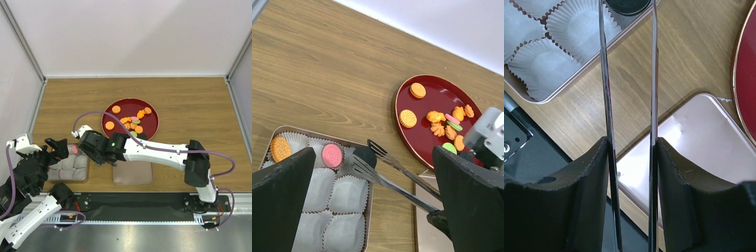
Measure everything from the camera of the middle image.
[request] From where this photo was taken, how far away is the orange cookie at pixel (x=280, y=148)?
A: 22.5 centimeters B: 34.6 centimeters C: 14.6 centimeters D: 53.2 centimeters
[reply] B: 34.6 centimeters
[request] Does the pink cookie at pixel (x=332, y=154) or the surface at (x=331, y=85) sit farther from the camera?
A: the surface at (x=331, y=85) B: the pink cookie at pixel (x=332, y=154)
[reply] A: the surface at (x=331, y=85)
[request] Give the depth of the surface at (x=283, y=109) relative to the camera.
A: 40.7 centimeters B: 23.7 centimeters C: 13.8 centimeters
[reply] A: 40.7 centimeters
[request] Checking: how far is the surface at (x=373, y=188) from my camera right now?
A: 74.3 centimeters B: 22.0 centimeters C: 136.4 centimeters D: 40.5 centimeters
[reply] D: 40.5 centimeters
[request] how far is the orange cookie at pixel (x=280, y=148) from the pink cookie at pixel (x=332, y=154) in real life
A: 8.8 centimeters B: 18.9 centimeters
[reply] A: 8.8 centimeters
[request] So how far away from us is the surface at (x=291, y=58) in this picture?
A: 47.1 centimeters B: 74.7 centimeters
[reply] A: 47.1 centimeters
